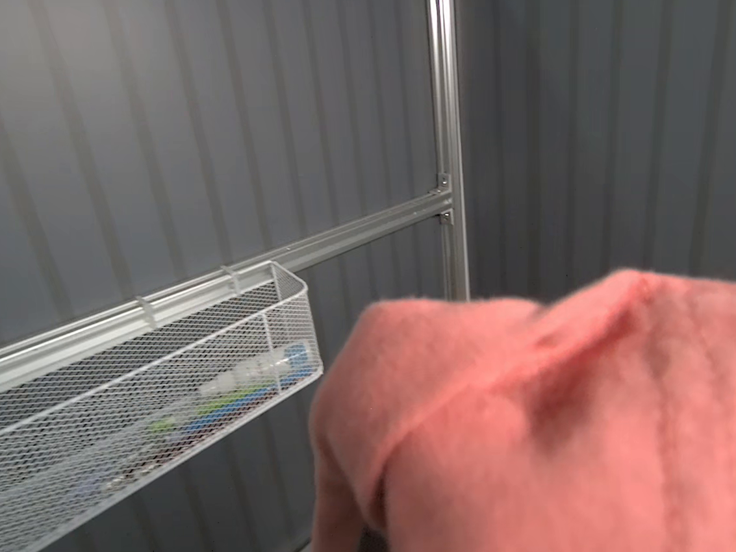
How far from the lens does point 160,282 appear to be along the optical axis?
1.693ft

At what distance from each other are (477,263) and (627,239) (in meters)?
0.283

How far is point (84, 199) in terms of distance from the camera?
45.1 centimetres

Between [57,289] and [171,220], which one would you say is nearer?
[57,289]

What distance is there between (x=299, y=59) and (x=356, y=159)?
0.502 ft

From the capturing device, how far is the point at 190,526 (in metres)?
0.618

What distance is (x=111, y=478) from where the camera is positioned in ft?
1.395

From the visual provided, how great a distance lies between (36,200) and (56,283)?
7.7 cm

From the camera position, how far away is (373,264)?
0.731m

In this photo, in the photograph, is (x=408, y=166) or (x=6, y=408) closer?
(x=6, y=408)

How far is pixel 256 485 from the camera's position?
2.210ft

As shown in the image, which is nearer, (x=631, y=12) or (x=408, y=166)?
(x=631, y=12)

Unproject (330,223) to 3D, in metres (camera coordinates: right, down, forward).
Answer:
(-0.052, -0.074, 0.649)

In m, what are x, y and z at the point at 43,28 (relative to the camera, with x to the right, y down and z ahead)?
(-0.285, -0.206, 0.400)

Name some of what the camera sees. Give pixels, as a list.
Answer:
- cloth (621, 454)

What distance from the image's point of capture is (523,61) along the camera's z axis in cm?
63.1

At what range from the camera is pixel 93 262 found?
0.469m

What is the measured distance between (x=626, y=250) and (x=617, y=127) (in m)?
0.165
